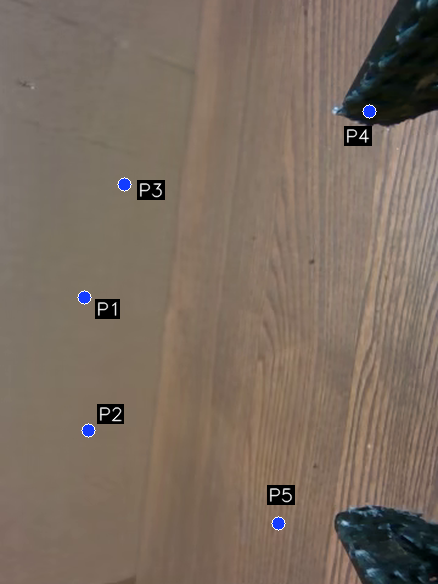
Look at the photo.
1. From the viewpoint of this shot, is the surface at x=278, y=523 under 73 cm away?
Yep.
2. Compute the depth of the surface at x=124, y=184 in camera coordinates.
Approximately 58.9 cm.
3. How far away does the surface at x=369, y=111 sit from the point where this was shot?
Approximately 9.3 cm.
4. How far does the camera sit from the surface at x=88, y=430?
Approximately 58.5 cm.
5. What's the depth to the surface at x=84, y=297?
Approximately 57.2 cm.
